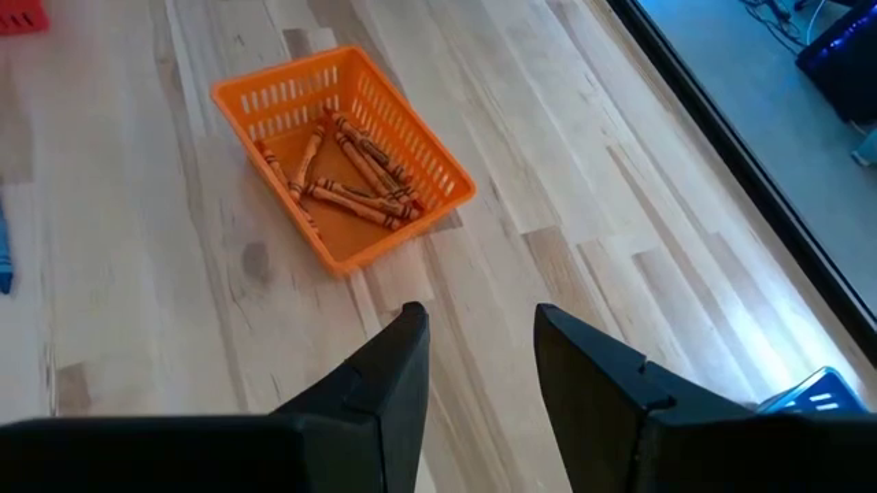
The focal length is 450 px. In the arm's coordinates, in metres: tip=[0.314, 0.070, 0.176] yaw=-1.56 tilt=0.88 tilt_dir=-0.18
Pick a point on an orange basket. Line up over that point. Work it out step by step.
Orange basket: at (436, 154)
Where the gripper would land: (397, 421)
Gap right in the picture ≈ 0.012 m
Gap up in the picture ≈ 0.169 m
Picture right, in the arm's axes = (cos(yaw), sin(yaw)) = (cos(-1.56), sin(-1.56)) = (0.011, -1.000)
Picture up, in the arm's axes = (-sin(yaw), cos(yaw)) = (1.000, 0.011)
Move = gap right * picture right + gap up * picture up = 0.012 * (0.011, -1.000) + 0.169 * (1.000, 0.011) = (0.169, -0.010) m
Goal = tip + move = (0.314, 0.070) + (0.169, -0.010) = (0.483, 0.060) m
Length of the move = sqrt(0.169^2 + (-0.010)^2) = 0.169 m
Lined up already (within 0.02 m)? 0.169 >= 0.02, so no
